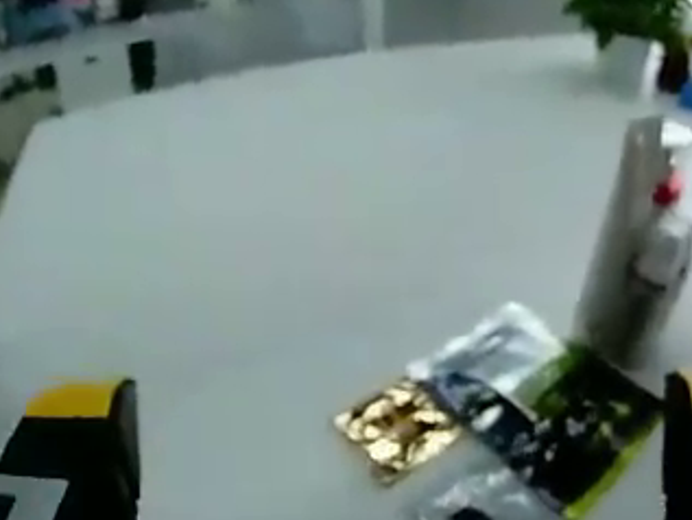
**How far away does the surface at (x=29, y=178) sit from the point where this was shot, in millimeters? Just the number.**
624

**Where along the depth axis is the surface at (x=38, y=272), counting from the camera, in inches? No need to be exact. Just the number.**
17

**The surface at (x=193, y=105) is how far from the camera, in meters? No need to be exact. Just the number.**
0.87

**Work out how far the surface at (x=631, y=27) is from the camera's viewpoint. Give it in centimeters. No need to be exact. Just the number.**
80

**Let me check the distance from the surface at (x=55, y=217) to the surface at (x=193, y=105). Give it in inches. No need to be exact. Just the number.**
17

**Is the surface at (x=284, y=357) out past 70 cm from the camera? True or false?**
false

